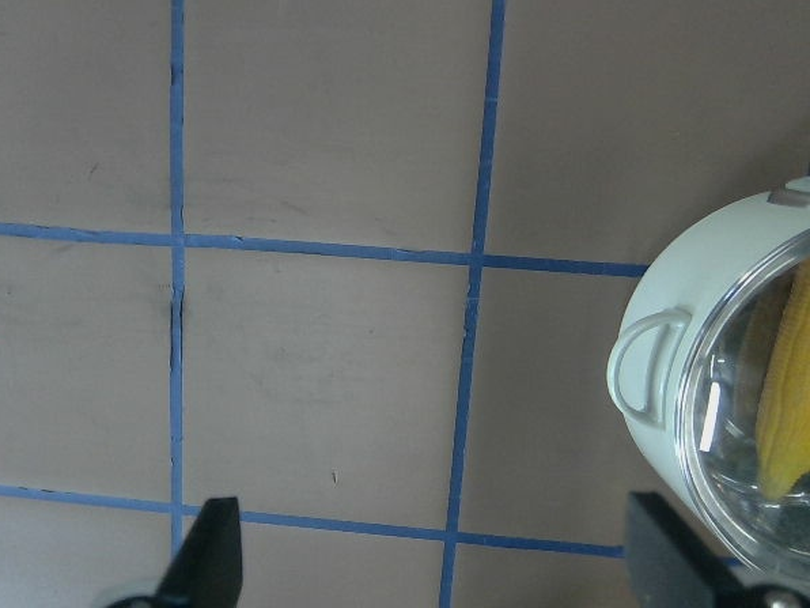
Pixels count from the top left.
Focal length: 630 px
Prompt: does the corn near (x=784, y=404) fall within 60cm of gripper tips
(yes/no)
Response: yes

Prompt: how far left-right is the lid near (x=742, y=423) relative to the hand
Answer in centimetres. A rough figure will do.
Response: 24 to the right

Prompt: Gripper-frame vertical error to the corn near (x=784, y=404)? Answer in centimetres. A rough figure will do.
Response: 5 down

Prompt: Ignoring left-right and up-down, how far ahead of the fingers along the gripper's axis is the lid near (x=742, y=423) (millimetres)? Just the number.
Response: 273

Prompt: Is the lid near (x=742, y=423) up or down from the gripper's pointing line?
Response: down

